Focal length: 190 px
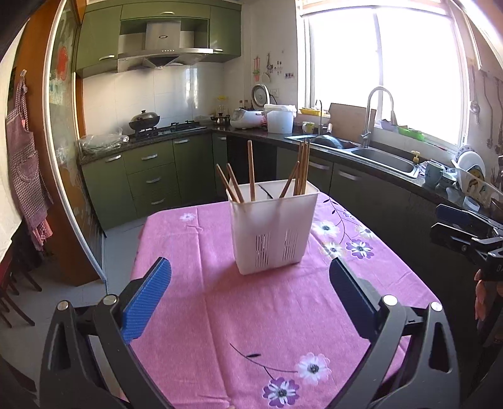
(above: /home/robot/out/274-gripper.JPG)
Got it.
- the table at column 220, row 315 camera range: 0.27m
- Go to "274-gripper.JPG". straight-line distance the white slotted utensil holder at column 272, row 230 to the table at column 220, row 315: 0.16m
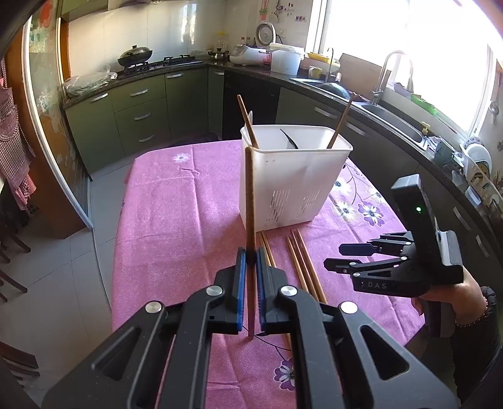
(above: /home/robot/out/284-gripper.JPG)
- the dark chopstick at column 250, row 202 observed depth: 0.12m
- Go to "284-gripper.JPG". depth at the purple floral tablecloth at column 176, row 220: 0.32m
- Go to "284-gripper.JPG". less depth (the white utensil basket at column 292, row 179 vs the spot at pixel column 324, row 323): the spot at pixel column 324, row 323
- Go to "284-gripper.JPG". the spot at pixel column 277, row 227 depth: 0.32m
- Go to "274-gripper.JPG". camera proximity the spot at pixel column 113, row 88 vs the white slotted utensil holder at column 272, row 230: the white slotted utensil holder at column 272, row 230
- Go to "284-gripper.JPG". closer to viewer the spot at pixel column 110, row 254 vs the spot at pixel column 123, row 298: the spot at pixel column 123, row 298
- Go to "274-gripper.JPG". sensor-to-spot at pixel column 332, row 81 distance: 1.28m
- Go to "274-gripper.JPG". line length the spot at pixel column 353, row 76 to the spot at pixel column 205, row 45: 1.50m
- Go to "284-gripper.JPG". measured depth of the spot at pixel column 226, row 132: 1.61m
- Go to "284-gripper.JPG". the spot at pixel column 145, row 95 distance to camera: 1.21m
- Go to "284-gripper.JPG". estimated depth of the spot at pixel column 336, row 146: 0.25m
